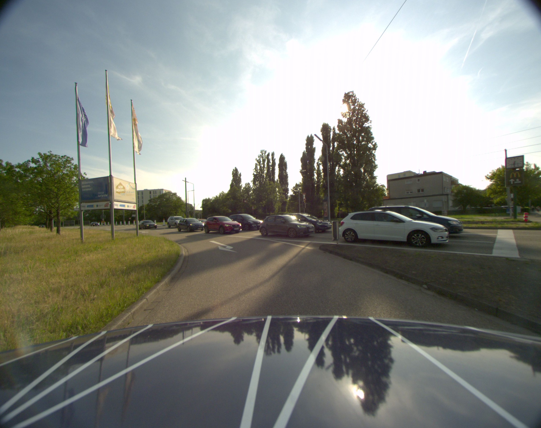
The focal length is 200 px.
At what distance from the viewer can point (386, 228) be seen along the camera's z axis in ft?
26.3

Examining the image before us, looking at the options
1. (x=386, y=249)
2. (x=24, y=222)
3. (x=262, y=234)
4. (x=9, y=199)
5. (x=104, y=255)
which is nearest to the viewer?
(x=386, y=249)

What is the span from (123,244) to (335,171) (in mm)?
51141

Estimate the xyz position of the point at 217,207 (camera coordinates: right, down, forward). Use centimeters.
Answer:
(-2076, -244, 7804)

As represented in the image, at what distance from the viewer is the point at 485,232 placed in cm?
1123

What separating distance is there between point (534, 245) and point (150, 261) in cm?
1413

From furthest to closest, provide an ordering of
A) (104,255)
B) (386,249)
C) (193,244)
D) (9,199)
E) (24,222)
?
1. (24,222)
2. (9,199)
3. (193,244)
4. (104,255)
5. (386,249)

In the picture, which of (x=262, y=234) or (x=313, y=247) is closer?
(x=313, y=247)

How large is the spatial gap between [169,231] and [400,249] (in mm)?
23979

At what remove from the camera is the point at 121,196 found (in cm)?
1391

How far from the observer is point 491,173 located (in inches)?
1624

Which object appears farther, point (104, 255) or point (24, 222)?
point (24, 222)

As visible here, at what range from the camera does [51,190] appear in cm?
2000

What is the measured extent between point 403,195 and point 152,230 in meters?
67.0

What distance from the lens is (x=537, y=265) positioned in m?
5.19

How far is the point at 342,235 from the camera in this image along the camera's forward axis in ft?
30.5

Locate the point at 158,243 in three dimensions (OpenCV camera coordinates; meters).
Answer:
(-6.52, 1.76, 11.50)

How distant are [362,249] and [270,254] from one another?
3.76 meters

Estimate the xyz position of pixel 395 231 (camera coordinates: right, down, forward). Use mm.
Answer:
(4902, 691, 7785)

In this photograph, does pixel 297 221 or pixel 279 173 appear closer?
pixel 297 221

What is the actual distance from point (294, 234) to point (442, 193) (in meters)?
61.4

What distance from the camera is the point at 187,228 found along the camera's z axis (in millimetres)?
21099

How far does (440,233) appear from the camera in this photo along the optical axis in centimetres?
709
